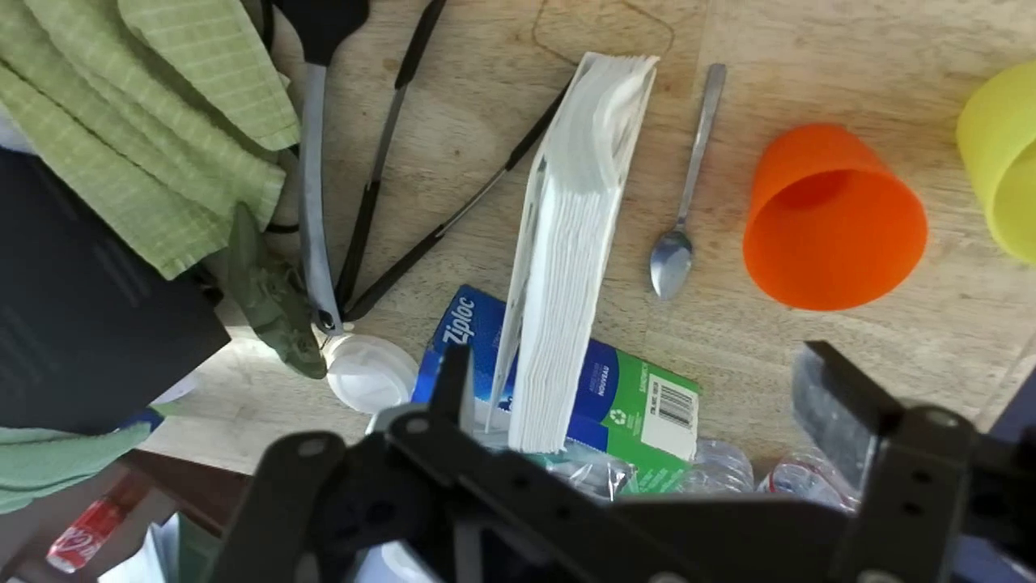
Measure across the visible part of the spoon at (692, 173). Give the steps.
Physical size: about 15.0 cm
Edges: (661, 299), (720, 64)
Size in the image = sqrt((720 - 661)^2 + (299 - 64)^2) = 242 px
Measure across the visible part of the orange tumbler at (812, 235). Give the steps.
Physical size: about 7.7 cm
Edges: (760, 287), (884, 165)
Size in the image = sqrt((884 - 760)^2 + (287 - 165)^2) = 174 px
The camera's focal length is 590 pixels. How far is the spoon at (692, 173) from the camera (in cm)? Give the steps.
Depth = focal length * physical size / size in the image = 590 * 15.0 / 242 = 36.6 cm
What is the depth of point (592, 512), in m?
0.09
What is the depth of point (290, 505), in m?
0.09
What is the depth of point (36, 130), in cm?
35.0
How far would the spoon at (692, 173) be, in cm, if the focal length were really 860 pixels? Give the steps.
Depth = focal length * physical size / size in the image = 860 * 15.0 / 242 = 53.3 cm
